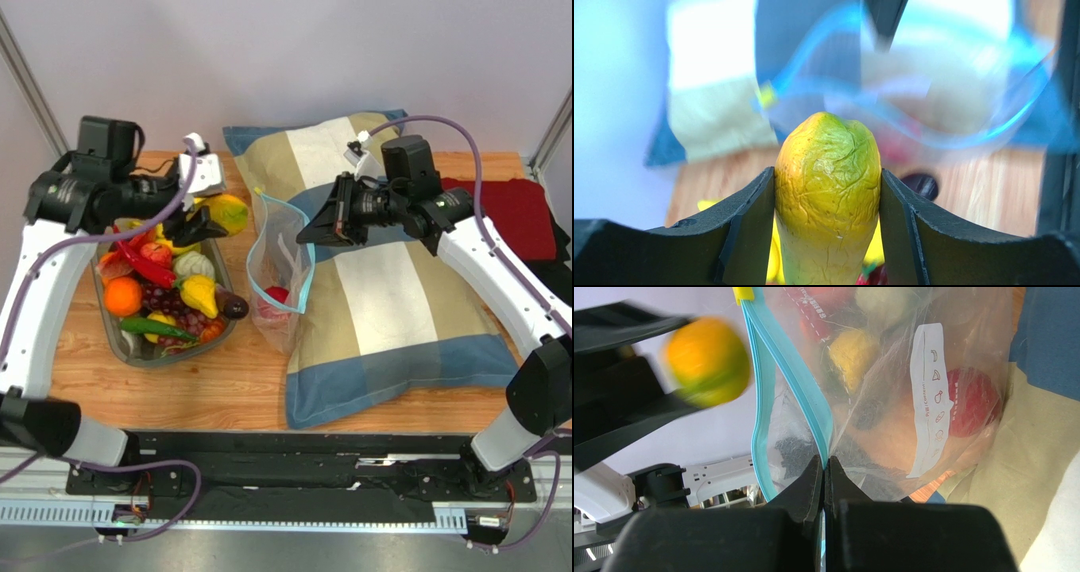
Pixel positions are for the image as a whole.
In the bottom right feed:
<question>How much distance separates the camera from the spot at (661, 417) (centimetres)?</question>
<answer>21.1</answer>
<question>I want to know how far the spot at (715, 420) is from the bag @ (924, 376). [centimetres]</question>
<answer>73.5</answer>
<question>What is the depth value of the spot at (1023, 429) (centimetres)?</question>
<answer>19.3</answer>
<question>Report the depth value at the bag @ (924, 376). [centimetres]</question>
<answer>19.9</answer>
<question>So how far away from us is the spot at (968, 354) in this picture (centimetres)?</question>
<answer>21.7</answer>
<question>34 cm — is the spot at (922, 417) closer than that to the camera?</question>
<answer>Yep.</answer>
